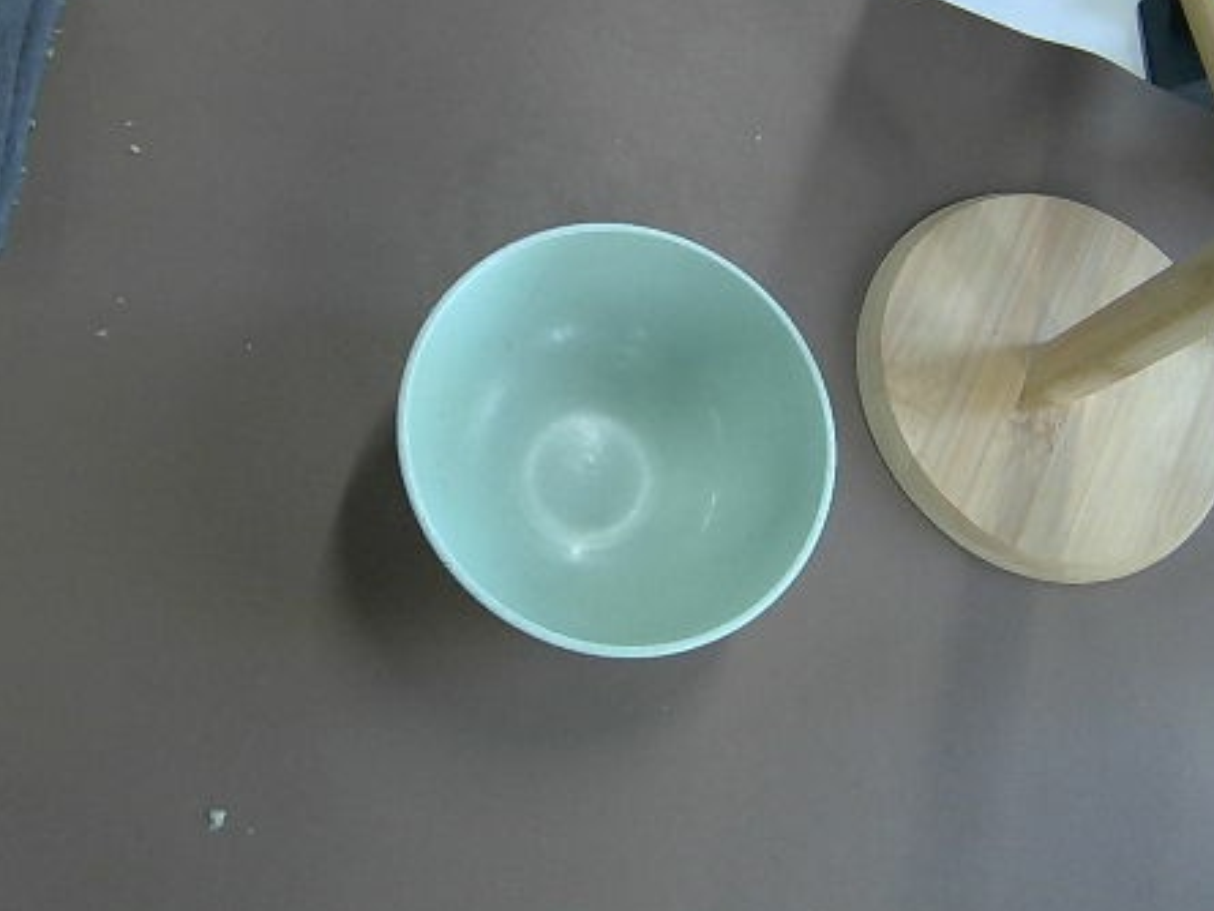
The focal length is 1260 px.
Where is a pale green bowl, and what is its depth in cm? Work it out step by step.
Position in the image: (617, 445)
Endpoints: (399, 440), (833, 440)
Apparent span = 833 - 399 = 434 px
Physical span ≈ 13.3 cm
Depth = focal length · physical span / apparent span = 1260 · 13.3 / 434 = 38.6 cm
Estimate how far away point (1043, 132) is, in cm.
51.5
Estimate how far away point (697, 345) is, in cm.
41.5
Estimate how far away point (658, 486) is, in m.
0.419
